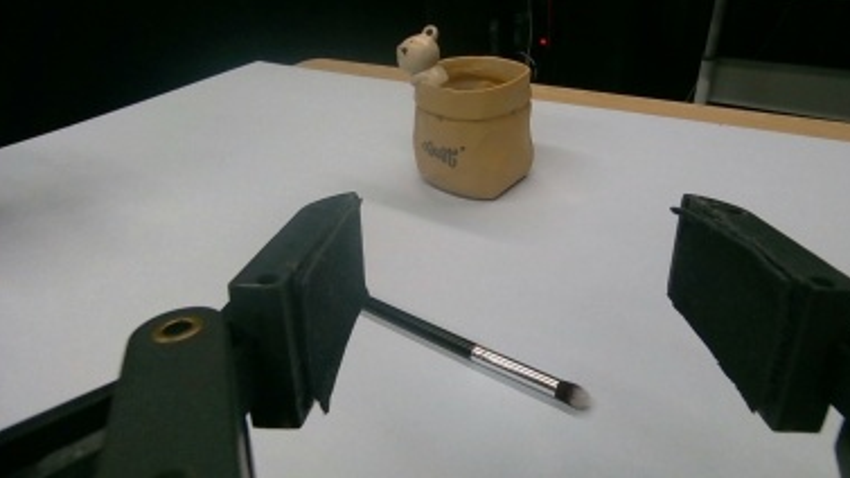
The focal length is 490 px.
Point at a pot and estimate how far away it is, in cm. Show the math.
Position in the image: (472, 127)
Edges: (415, 128), (528, 128)
Size in pixels = 528 - 415 = 113 px
Actual size: about 7.5 cm
Depth = focal length * actual size / size in pixels = 490 * 7.5 / 113 = 32.5 cm
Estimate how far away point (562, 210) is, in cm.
31.6
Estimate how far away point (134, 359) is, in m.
0.060
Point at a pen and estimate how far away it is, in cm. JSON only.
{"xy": [483, 357], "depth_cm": 21.7}
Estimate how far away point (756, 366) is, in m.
0.072
